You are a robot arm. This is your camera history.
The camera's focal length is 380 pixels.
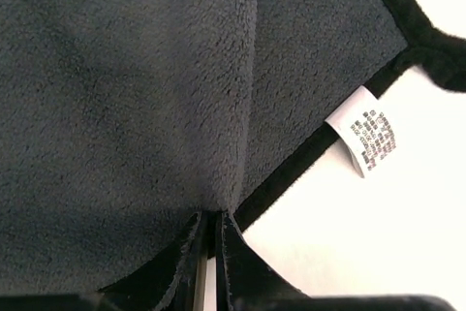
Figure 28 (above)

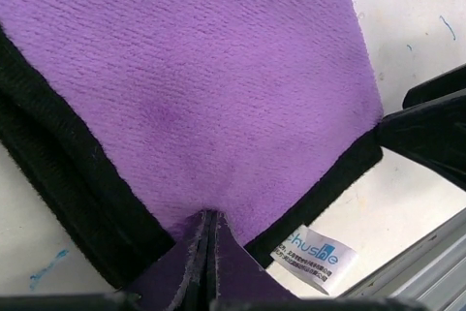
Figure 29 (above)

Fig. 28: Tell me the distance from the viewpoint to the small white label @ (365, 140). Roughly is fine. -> 16 cm
